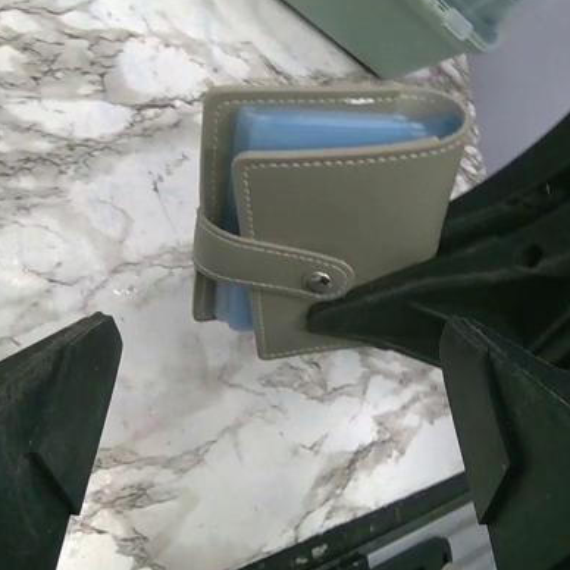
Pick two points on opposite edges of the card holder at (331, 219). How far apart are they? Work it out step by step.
Actual span ≈ 7.9 cm
Edges: (197, 222), (441, 222)
Span in the image = 441 − 197 = 244 px
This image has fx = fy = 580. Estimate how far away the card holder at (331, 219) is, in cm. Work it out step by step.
Distance = focal length × actual span / span in the image = 580 × 7.9 / 244 = 18.8 cm
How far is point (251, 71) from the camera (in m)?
0.446
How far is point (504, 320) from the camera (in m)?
0.215
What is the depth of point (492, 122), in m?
0.660
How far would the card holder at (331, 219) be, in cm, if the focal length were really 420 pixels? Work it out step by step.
Distance = focal length × actual span / span in the image = 420 × 7.9 / 244 = 13.6 cm
